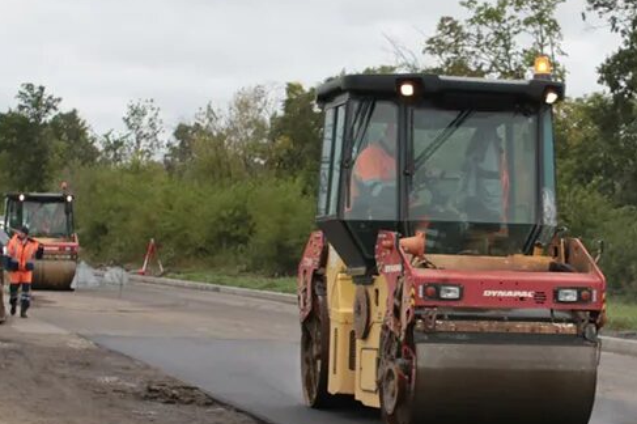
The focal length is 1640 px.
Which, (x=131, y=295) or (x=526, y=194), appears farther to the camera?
(x=131, y=295)

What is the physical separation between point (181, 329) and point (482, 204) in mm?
13789

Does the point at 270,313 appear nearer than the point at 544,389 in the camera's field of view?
No

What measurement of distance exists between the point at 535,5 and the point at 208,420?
1700 inches

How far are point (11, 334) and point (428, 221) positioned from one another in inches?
482

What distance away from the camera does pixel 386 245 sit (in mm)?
12622

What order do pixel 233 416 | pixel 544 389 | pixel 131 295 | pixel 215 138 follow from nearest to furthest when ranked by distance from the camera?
pixel 544 389 < pixel 233 416 < pixel 131 295 < pixel 215 138

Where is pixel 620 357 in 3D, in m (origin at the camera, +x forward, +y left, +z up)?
(22.57, -4.19, -2.02)

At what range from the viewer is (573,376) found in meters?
11.9

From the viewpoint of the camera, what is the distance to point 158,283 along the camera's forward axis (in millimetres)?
52214

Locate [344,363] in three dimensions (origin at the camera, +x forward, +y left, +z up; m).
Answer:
(14.04, -0.22, -1.29)

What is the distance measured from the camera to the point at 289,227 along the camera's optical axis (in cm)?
5545

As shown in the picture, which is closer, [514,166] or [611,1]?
[514,166]

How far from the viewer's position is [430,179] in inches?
530

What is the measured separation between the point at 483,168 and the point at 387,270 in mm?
1558

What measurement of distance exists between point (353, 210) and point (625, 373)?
7340mm

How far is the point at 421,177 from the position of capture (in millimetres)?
13460

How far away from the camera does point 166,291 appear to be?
148 ft

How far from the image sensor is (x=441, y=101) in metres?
13.6

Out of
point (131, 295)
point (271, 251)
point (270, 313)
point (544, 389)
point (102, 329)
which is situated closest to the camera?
point (544, 389)

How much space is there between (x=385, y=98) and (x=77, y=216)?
2480 inches

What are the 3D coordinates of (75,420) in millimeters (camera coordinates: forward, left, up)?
(13408, 1965, -1689)

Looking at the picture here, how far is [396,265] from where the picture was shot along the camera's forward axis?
12.3m
